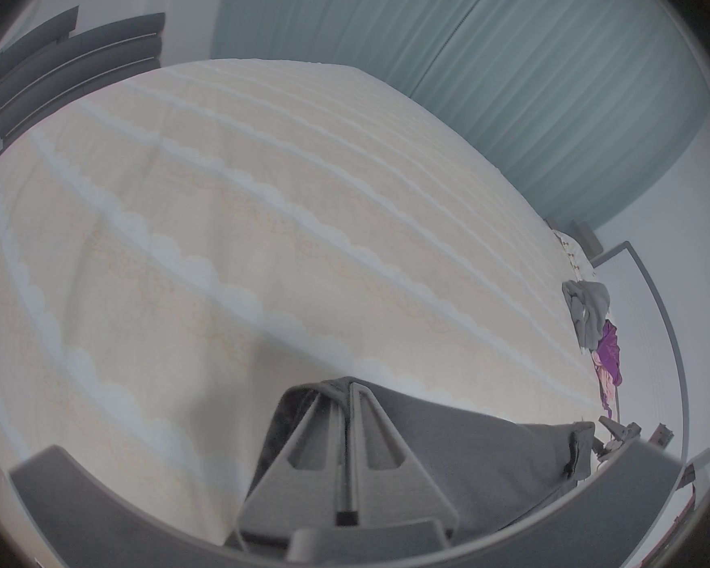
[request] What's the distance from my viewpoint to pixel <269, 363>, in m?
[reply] Its depth is about 0.097 meters.
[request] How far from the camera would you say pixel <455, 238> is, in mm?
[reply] About 239 millimeters.
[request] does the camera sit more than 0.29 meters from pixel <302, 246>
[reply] no
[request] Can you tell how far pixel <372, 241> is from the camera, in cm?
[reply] 16.8 centimeters or so.
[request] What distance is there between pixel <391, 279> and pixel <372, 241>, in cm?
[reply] The distance is about 3.5 centimeters.
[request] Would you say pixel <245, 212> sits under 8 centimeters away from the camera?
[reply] no
